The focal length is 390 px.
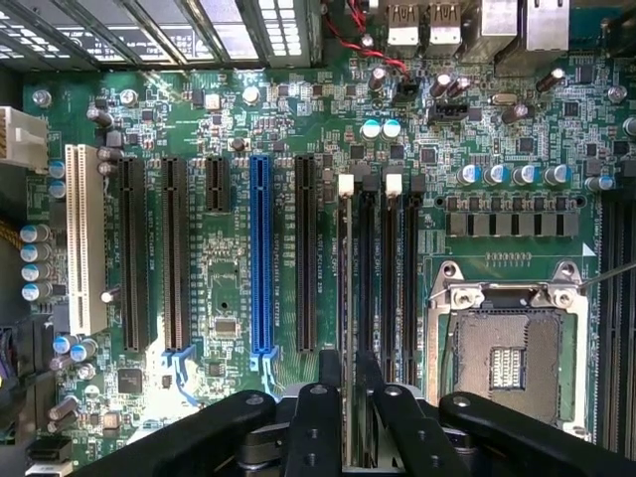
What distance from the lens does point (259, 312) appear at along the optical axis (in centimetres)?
18.0

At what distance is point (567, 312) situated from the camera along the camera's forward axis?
0.600ft

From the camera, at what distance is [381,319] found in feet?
0.604

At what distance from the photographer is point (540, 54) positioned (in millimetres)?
155

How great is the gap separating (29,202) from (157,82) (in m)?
0.085

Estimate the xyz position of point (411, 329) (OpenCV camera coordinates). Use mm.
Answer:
(44, 41, 184)

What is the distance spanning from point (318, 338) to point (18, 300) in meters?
0.145

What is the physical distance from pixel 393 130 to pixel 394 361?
0.349 ft

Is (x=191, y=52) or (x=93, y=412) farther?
(x=93, y=412)

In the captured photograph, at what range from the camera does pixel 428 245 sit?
18.4 centimetres

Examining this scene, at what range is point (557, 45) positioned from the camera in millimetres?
151

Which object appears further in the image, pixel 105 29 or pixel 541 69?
pixel 541 69

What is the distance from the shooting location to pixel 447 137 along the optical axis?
7.17 inches

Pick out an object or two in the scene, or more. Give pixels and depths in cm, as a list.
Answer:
- ram (347, 299): 18.1 cm
- empty CPU socket (512, 348): 18.4 cm
- motherboard (230, 289): 18.7 cm

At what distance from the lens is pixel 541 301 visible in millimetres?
183

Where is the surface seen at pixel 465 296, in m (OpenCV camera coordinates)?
(0.069, 0.025, 0.181)

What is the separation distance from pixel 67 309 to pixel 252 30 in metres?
0.151
